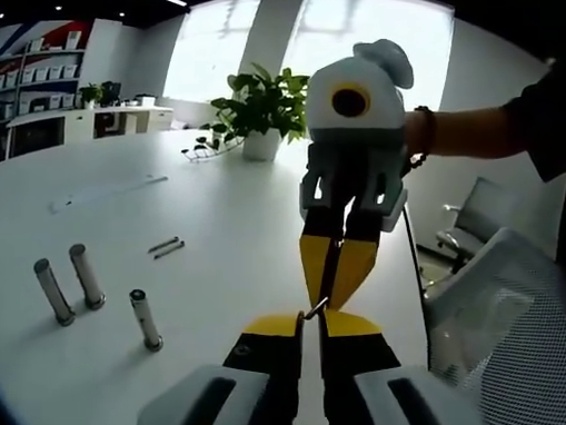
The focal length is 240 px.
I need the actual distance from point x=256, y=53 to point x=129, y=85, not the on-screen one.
3.70 m
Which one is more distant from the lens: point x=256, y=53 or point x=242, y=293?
point x=256, y=53
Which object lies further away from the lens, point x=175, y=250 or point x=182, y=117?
point x=182, y=117
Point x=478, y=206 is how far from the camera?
1.55 m
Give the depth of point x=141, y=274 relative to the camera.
0.24 m
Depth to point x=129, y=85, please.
4.00 m
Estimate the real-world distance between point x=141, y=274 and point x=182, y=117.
3.94 m
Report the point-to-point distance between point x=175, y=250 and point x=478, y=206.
2.24 m
